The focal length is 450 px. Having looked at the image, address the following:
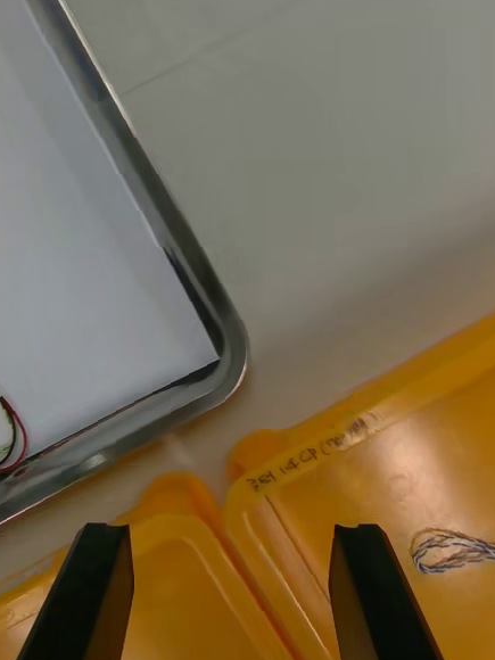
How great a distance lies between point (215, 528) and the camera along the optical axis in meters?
0.27

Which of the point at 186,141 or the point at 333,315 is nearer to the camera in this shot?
the point at 186,141

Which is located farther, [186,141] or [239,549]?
[186,141]

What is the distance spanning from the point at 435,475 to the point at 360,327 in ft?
0.40

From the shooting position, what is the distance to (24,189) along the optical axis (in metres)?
0.27

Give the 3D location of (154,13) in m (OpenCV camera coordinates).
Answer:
(-0.057, -0.193, 0.264)

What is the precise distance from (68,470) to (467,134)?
332mm

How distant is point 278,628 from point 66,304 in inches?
9.19

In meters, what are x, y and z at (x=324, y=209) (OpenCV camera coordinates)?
(0.050, -0.078, 0.291)

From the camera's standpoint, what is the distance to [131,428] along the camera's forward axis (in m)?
0.28

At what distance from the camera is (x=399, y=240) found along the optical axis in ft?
0.98

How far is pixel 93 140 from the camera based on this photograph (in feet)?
0.88

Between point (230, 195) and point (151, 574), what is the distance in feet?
0.88

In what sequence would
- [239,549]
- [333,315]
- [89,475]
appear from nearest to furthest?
[239,549] → [89,475] → [333,315]

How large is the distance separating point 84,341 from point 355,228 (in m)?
0.19

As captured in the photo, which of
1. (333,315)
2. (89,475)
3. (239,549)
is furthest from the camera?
(333,315)

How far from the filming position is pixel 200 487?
12.06 inches

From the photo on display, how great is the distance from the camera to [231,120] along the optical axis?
0.912 ft

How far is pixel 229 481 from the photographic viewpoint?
314 mm

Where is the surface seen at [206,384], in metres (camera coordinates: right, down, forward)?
(-0.026, 0.034, 0.281)

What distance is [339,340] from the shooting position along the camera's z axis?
1.003 ft

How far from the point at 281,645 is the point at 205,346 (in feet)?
0.59

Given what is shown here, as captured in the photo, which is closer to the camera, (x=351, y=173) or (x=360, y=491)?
(x=351, y=173)
